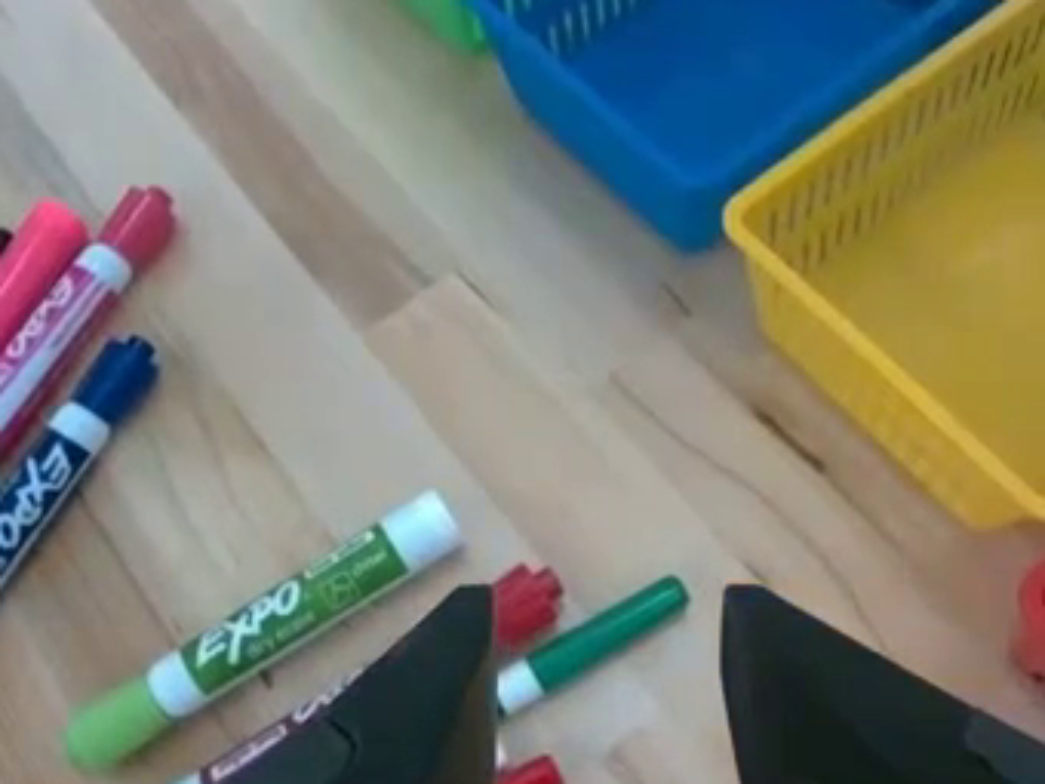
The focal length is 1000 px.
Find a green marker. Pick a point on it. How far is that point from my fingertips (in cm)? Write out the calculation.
Where the fingertips would meet: at (611, 617), depth ≈ 10.9 cm
Green marker: at (265, 634), depth ≈ 26.9 cm
Forward = object depth − fingertip depth = 26.9 − 10.9 = 16.0 cm
Right of the fingertips ≈ -7.8 cm
Down from the fingertips ≈ 3.2 cm
Total distance = √(forward² + right² + down²) = √(16.0² + (-7.8)² + 3.2²) = 18.1 cm
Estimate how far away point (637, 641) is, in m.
0.28
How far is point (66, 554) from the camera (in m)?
0.30
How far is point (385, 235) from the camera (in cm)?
33.7
